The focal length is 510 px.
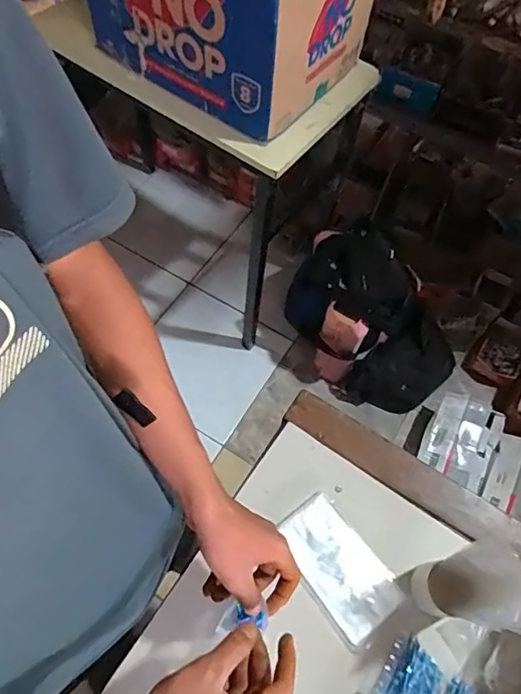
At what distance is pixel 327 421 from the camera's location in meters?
0.70

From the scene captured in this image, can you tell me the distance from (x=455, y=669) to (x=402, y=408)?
0.95 meters

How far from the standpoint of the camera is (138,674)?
1.799ft

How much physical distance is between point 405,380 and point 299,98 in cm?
87.0

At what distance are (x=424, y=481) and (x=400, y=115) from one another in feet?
4.05

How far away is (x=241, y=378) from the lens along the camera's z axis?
5.134ft

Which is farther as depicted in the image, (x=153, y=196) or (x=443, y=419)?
(x=153, y=196)

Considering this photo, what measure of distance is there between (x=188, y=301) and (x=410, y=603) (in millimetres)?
1222

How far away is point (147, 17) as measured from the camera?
35.52 inches

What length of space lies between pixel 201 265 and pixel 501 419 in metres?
1.03

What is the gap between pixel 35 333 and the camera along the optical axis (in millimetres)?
241

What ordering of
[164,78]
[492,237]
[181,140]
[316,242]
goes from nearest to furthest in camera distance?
[164,78] → [316,242] → [492,237] → [181,140]

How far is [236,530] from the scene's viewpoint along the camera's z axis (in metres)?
0.48

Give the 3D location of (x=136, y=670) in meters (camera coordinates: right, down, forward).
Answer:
(-0.134, 0.349, 0.550)

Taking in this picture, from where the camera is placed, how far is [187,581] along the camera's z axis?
599 millimetres

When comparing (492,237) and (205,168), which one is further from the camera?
(205,168)

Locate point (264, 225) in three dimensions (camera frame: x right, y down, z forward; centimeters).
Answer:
(0.9, -27.8, 116.4)

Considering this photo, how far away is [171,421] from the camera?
457 millimetres

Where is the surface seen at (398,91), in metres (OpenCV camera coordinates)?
(0.385, -0.715, 1.427)

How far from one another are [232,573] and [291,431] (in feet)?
0.81

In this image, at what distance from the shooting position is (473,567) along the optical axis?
49.8 cm

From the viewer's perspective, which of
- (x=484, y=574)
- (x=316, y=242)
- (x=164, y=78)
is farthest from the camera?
(x=316, y=242)

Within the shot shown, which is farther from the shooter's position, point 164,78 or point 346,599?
point 164,78
